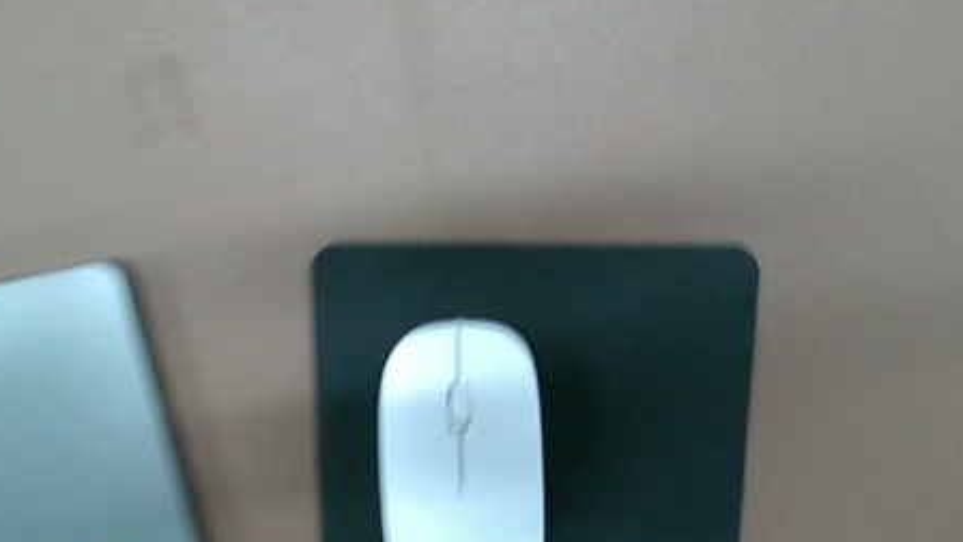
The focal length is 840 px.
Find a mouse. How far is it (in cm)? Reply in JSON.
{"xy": [463, 489], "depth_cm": 29.8}
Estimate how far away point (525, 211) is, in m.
0.301
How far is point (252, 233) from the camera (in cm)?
30.7
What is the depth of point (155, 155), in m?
0.304
